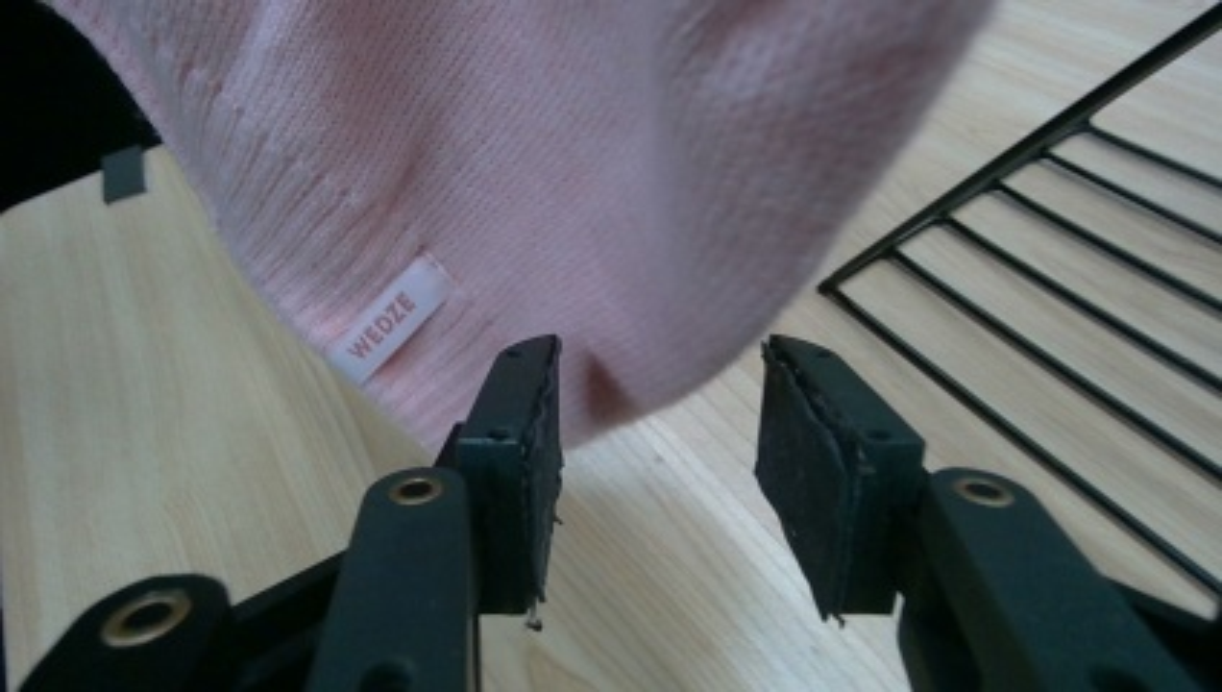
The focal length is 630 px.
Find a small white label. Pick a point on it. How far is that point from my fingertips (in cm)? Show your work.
Where the fingertips would meet: at (659, 382), depth ≈ 11.2 cm
Small white label: at (413, 295), depth ≈ 15.6 cm
Forward = object depth - fingertip depth = 15.6 - 11.2 = 4.4 cm
Right of the fingertips ≈ -5.8 cm
Down from the fingertips ≈ -1.9 cm
Straight-line distance = √(forward² + right² + down²) = √(4.4² + (-5.8)² + (-1.9)²) = 7.5 cm
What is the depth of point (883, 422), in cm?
7.5
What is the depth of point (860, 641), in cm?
16.7
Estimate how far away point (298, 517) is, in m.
0.206
